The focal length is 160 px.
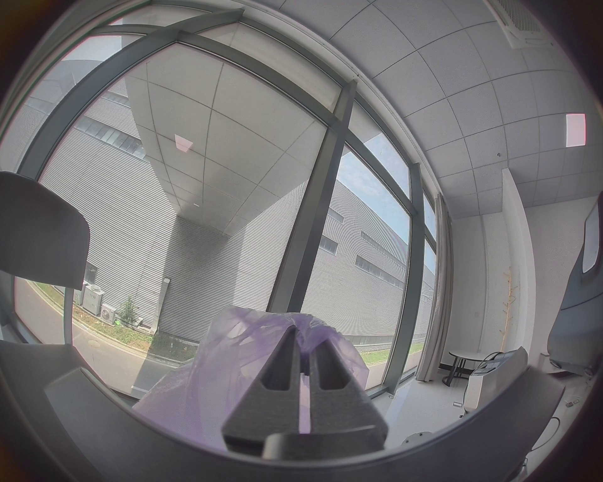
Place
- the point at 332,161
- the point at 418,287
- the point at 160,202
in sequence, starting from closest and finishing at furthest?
the point at 160,202, the point at 332,161, the point at 418,287

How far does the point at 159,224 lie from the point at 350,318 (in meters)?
1.19

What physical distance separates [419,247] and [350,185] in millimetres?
1181

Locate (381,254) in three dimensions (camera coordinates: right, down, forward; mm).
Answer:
(674, 111, 1271)

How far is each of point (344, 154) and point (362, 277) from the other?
93.3 cm

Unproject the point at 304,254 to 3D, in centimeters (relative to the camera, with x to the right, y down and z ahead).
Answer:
(1.3, 5.2, 68.5)

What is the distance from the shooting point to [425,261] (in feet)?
6.22

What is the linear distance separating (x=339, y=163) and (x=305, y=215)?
39.2 cm

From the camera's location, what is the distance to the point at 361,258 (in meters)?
1.11

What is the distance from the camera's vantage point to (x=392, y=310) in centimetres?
133.6

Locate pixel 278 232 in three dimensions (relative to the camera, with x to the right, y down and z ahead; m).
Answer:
(-0.109, -0.043, 0.794)

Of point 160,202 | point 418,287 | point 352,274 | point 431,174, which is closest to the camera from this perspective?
point 160,202

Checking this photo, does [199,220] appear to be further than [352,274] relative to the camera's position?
No

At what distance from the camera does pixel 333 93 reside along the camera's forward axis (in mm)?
1227

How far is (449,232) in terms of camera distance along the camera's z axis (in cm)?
218.9

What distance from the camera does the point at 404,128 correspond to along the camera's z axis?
1.53 m

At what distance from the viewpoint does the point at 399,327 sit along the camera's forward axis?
4.587 feet

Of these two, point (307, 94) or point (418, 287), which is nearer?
point (307, 94)

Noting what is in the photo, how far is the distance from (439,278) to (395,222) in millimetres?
1317

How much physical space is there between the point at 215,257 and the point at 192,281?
0.14 meters

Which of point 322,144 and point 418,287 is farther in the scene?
point 418,287

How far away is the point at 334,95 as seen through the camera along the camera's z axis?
1.23 metres

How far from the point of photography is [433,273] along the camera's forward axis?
212.6cm
